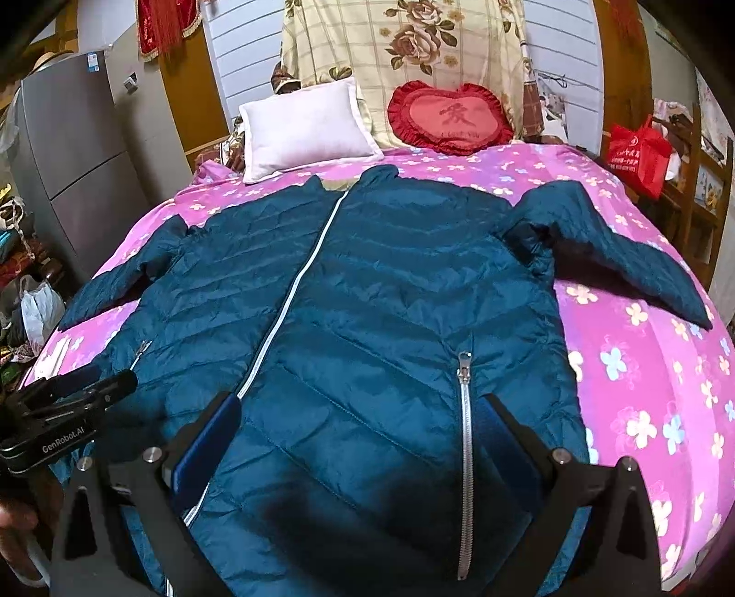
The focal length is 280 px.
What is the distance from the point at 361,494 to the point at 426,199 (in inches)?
15.77

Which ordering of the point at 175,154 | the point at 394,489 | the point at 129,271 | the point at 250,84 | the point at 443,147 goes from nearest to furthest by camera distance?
the point at 394,489 < the point at 129,271 < the point at 443,147 < the point at 250,84 < the point at 175,154

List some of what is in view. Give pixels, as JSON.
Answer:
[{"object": "grey fridge", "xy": [69, 160]}, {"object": "white plastic bag", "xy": [41, 307]}]

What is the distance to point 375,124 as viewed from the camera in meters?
0.840

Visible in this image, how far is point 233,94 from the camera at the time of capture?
3.032ft

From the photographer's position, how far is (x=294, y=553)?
116mm

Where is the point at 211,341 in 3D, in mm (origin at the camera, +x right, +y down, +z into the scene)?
(-140, 27, 248)

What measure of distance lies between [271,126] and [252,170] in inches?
6.68

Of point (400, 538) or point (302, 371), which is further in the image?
point (302, 371)

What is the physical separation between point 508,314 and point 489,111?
3.190 feet

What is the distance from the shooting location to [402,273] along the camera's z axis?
11.04 inches

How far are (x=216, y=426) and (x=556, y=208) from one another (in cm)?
33.5

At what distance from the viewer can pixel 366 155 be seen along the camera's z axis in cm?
74.3

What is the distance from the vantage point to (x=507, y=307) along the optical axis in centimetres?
22.5

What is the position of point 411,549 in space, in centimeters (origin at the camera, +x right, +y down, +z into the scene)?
(3.2, 13.1, 11.4)

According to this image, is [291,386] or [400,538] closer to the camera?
[400,538]

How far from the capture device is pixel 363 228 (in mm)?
376

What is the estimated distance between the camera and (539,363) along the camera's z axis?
182 mm
